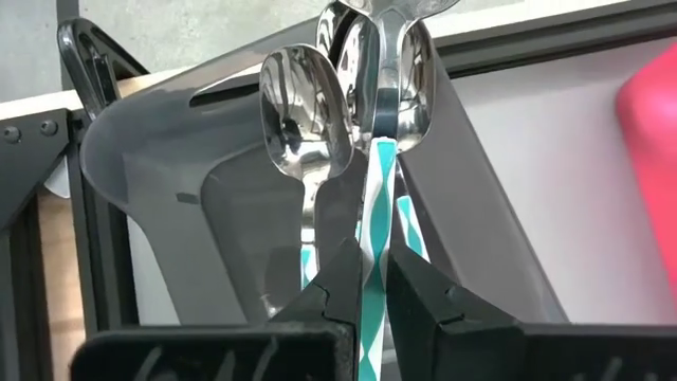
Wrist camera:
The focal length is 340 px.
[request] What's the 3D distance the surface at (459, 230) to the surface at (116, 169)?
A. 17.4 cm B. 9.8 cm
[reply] A
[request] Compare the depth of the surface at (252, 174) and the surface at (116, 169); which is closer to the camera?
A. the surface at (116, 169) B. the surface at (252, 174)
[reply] A
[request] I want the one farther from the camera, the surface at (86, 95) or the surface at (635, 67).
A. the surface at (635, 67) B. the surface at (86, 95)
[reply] A
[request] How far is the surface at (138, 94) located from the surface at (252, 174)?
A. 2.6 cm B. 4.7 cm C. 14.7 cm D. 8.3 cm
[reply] D
